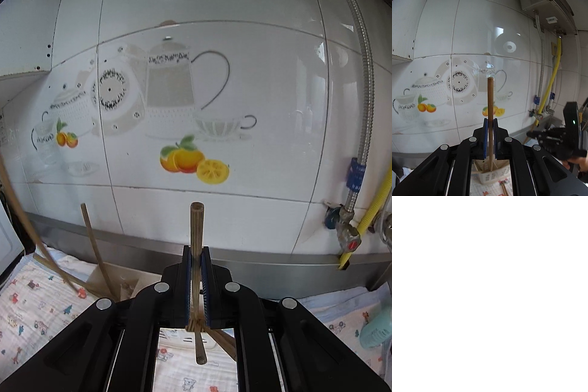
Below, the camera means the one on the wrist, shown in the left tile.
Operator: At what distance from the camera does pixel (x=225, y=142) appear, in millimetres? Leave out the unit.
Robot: 234
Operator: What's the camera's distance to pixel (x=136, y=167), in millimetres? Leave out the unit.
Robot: 276
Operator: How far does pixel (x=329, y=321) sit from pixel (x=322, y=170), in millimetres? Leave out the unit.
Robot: 311
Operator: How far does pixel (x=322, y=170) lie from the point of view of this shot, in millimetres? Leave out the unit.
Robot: 219
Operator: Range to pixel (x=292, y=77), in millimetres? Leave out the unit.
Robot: 174
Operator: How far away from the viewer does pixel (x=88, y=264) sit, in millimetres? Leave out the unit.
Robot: 365
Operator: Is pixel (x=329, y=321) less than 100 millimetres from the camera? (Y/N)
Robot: N.
